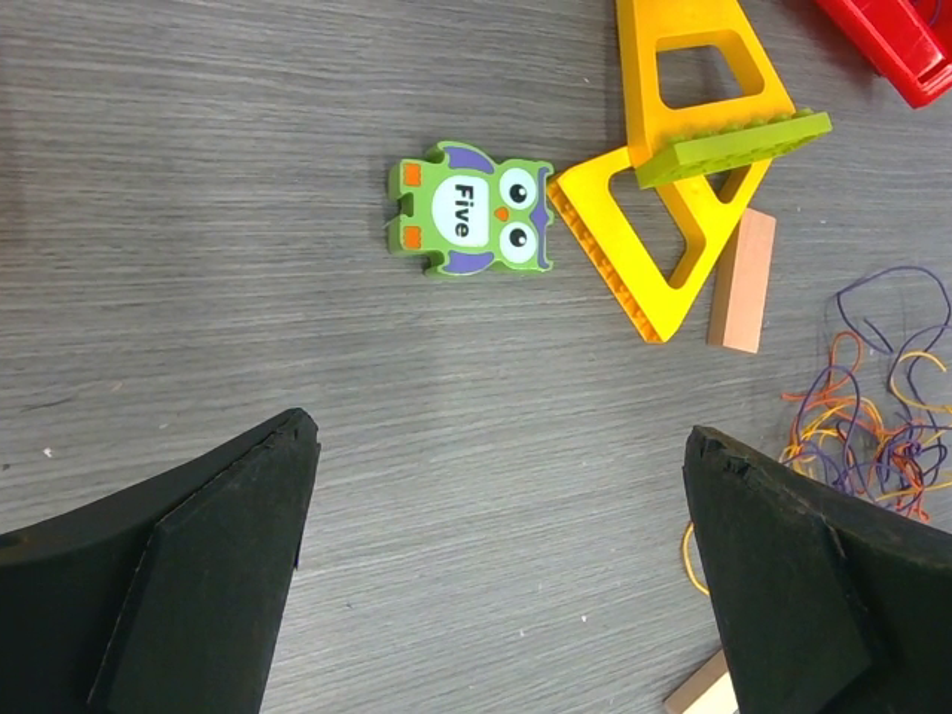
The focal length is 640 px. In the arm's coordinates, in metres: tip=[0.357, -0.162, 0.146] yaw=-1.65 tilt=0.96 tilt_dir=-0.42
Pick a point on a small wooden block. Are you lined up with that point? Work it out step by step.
Small wooden block: pixel (743, 268)
Going straight down, the gripper lands at: (367, 404)
Gap right in the picture: about 0.195 m
Gap up in the picture: about 0.068 m
Picture right, in the arm's axes = (cos(yaw), sin(yaw)) = (cos(-1.65), sin(-1.65)) = (-0.079, -0.997)
Picture up, in the arm's axes = (-sin(yaw), cos(yaw)) = (0.997, -0.079)
Move = gap right * picture right + gap up * picture up = 0.195 * (-0.079, -0.997) + 0.068 * (0.997, -0.079) = (0.052, -0.200) m
Target = tip + move = (0.357, -0.162) + (0.052, -0.200) = (0.409, -0.362) m
Length of the move = sqrt(0.052^2 + (-0.200)^2) = 0.207 m
Lined up (within 0.02 m)? 0.207 >= 0.02, so no
